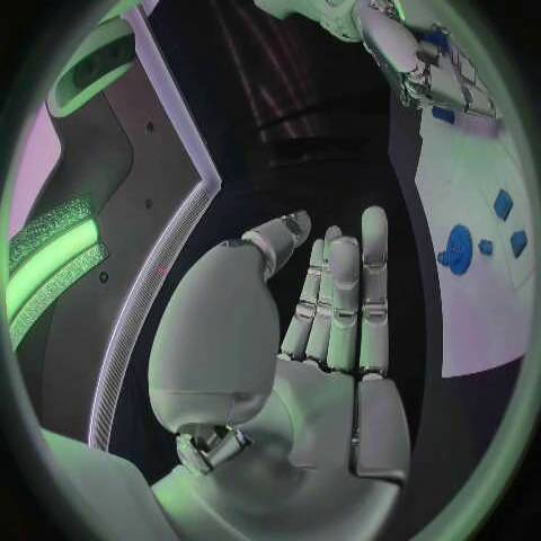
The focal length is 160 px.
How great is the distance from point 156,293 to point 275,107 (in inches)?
63.34

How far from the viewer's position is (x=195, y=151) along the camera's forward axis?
1.136 meters

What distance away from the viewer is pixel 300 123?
1035mm

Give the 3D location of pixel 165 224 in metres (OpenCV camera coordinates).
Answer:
(-0.953, -0.320, 1.135)

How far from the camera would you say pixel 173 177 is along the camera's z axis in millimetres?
1076

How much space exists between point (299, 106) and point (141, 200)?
1.388 meters

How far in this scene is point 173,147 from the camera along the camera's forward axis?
38.54 inches

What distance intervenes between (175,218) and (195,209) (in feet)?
0.678

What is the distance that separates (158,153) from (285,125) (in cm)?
108.1

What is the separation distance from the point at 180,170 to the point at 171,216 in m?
0.344

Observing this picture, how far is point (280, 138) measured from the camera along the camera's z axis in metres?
1.179

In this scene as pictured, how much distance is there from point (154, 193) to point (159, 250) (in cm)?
39.1

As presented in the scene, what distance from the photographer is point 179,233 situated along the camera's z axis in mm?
1217

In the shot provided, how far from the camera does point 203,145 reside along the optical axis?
112.2cm

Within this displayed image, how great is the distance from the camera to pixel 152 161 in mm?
883

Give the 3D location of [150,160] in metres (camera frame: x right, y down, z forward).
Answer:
(-0.972, -0.694, 0.865)

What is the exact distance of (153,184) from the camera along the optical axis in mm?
952

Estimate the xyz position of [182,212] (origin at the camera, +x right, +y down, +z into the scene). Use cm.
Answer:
(-83.3, -42.2, 122.1)
